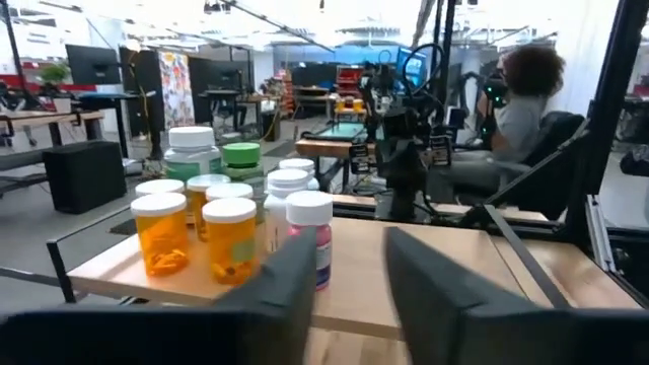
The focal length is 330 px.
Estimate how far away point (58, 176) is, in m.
2.641
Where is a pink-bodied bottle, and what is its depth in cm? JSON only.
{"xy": [309, 204], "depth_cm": 26.0}
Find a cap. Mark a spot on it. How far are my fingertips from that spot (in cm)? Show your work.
Where the fingertips would meet: pixel (357, 242), depth ≈ 11.0 cm
Cap: pixel (158, 204), depth ≈ 28.9 cm
Forward = object depth - fingertip depth = 28.9 - 11.0 = 17.9 cm
Right of the fingertips ≈ -15.9 cm
Down from the fingertips ≈ -0.2 cm
Total distance = sqrt(forward^2 + right^2 + down^2) = sqrt(17.9^2 + (-15.9)^2 + (-0.2)^2) = 23.9 cm
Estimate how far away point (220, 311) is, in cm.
3.6
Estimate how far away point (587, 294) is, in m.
0.514
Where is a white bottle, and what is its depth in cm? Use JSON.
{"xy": [287, 180], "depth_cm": 30.8}
